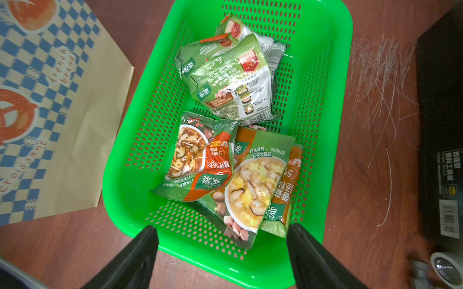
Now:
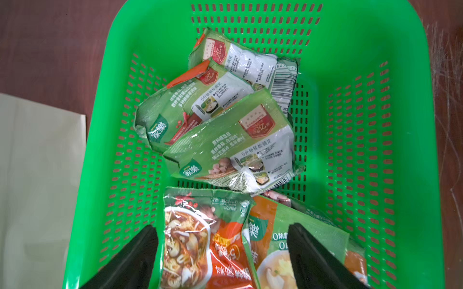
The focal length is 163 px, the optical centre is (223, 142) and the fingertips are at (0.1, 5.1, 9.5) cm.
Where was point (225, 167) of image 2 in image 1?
[226, 92]
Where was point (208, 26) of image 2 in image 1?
[231, 12]
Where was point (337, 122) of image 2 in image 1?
[305, 88]
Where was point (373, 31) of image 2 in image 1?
[326, 22]
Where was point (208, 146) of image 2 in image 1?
[217, 74]
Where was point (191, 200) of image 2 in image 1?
[199, 122]
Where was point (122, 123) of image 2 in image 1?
[167, 61]
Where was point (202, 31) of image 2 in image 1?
[227, 15]
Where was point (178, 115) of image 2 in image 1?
[202, 60]
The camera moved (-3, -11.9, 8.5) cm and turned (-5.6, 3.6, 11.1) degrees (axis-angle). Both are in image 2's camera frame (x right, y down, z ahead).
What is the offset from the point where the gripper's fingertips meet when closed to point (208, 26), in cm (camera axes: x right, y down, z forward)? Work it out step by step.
In image 1: (231, 12)
Lens distortion: small, but non-square pixels can throw off triangulation
Estimated depth ≈ 17.4 cm
Right of the camera ≈ -1.6 cm
Down from the camera ≈ -11.6 cm
From the fingertips = (right, down, depth) - fingertips = (-1.6, -11.6, 17.4) - (0.1, 5.1, 9.5) = (-1.7, -16.7, 7.9) cm
Would closing now pinch that exact spot? no
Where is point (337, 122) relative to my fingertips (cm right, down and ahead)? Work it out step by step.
In image 1: (305, 88)
Lens distortion: small
Corrected for the turn = (305, 88) rotated by (5.6, -3.6, -11.1) degrees = (282, 57)
Disparity in y = 57 - 122 = -65 px
Pixels from centre = 57 - 142 = -85 px
Depth = (focal length · move down - pixels from centre · move ahead) / disparity = (163 · (-11.9) - (-85) · 8.5) / (-65) = (-1939.7 - (-722.5)) / (-65) = -1217.2 / (-65) = 18.7 cm
Right of the camera ≈ 13.1 cm
Down from the camera ≈ -2.1 cm
From the fingertips = (right, down, depth) - fingertips = (13.1, -2.1, 18.7) - (0.1, 5.1, 9.5) = (13.0, -7.2, 9.2) cm
Would closing now pinch that exact spot? no
